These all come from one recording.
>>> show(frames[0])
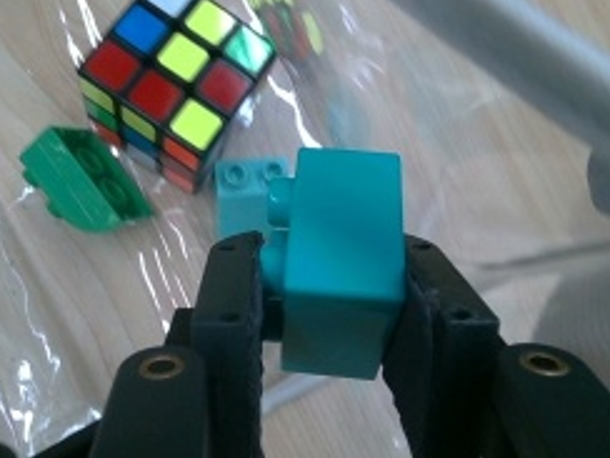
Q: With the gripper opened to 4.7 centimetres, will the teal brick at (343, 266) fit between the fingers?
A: yes
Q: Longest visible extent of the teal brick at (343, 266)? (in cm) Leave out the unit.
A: 4.6
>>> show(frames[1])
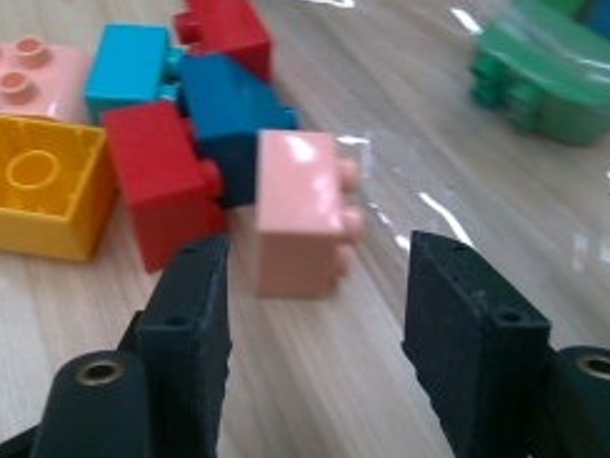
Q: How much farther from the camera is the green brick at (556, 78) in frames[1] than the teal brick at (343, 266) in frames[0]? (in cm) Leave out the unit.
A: 6.8
